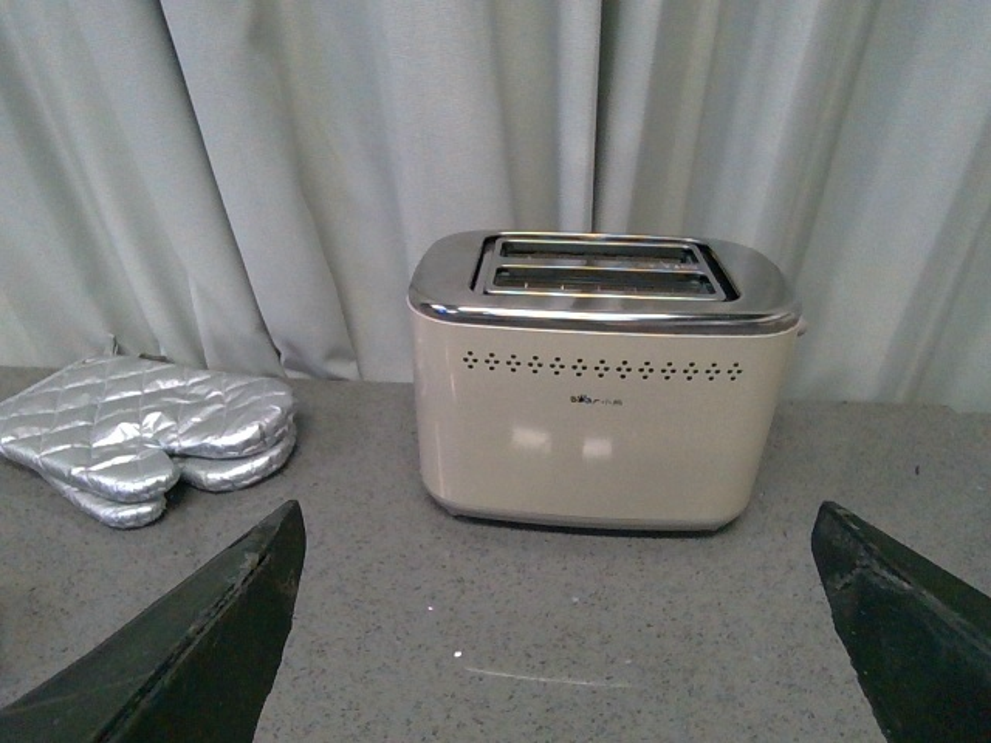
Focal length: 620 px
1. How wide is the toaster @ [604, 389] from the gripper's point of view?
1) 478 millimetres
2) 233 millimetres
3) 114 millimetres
2
